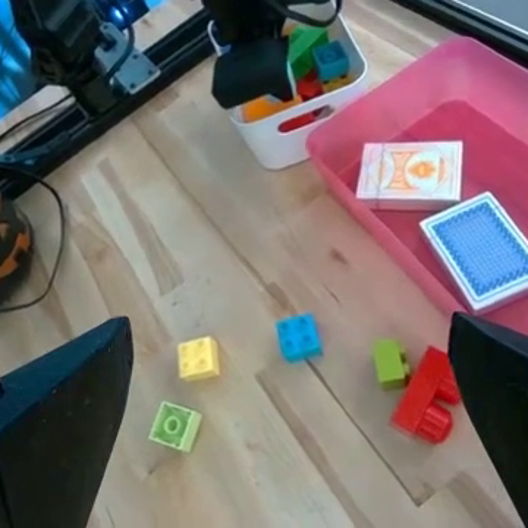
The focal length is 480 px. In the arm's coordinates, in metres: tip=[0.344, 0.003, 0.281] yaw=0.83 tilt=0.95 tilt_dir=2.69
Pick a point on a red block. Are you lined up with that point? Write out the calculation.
Red block: pixel (421, 417)
Going straight down, the gripper lands at: (419, 477)
Error right in the picture ≈ 0.010 m
Error up in the picture ≈ 0.035 m
Picture right, in the arm's axes = (cos(yaw), sin(yaw)) = (cos(0.83), sin(0.83)) = (0.675, 0.738)
Picture up, in the arm's axes = (-sin(yaw), cos(yaw)) = (-0.738, 0.675)
Move = error right × picture right + error up × picture up = 0.010 × (0.675, 0.738) + 0.035 × (-0.738, 0.675) = (-0.019, 0.031) m
New position = tip + move = (0.344, 0.003) + (-0.019, 0.031) = (0.325, 0.034) m
Distance to move = √((-0.019)² + 0.031²) = 0.036 m
Lined up (within 0.02 m)? 0.036 ≥ 0.02, so no
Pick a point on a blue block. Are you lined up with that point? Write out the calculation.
Blue block: pixel (299, 343)
Going straight down, the gripper lands at: (419, 477)
Error right in the picture ≈ -0.078 m
Error up in the picture ≈ 0.103 m
Picture right, in the arm's axes = (cos(yaw), sin(yaw)) = (cos(0.83), sin(0.83)) = (0.675, 0.738)
Picture up, in the arm's axes = (-sin(yaw), cos(yaw)) = (-0.738, 0.675)
Move = error right × picture right + error up × picture up = -0.078 × (0.675, 0.738) + 0.103 × (-0.738, 0.675) = (-0.129, 0.012) m
New position = tip + move = (0.344, 0.003) + (-0.129, 0.012) = (0.215, 0.015) m
Distance to move = √((-0.129)² + 0.012²) = 0.130 m
Lined up (within 0.02 m)? 0.130 ≥ 0.02, so no
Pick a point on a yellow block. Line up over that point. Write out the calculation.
Yellow block: pixel (198, 361)
Going straight down, the gripper lands at: (419, 477)
Error right in the picture ≈ -0.168 m
Error up in the picture ≈ 0.095 m
Picture right, in the arm's axes = (cos(yaw), sin(yaw)) = (cos(0.83), sin(0.83)) = (0.675, 0.738)
Picture up, in the arm's axes = (-sin(yaw), cos(yaw)) = (-0.738, 0.675)
Move = error right × picture right + error up × picture up = -0.168 × (0.675, 0.738) + 0.095 × (-0.738, 0.675) = (-0.184, -0.060) m
New position = tip + move = (0.344, 0.003) + (-0.184, -0.060) = (0.160, -0.057) m
Distance to move = √((-0.184)² + (-0.060)²) = 0.194 m
Lined up before moving (within 0.02 m)? 0.194 ≥ 0.02, so no
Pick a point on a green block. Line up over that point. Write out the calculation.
Green block: pixel (173, 433)
Going straight down, the gripper lands at: (419, 477)
Error right in the picture ≈ -0.187 m
Error up in the picture ≈ 0.037 m
Picture right, in the arm's axes = (cos(yaw), sin(yaw)) = (cos(0.83), sin(0.83)) = (0.675, 0.738)
Picture up, in the arm's axes = (-sin(yaw), cos(yaw)) = (-0.738, 0.675)
Move = error right × picture right + error up × picture up = -0.187 × (0.675, 0.738) + 0.037 × (-0.738, 0.675) = (-0.154, -0.113) m
New position = tip + move = (0.344, 0.003) + (-0.154, -0.113) = (0.190, -0.110) m
Distance to move = √((-0.154)² + (-0.113)²) = 0.191 m
Lined up before moving (within 0.02 m)? 0.191 ≥ 0.02, so no
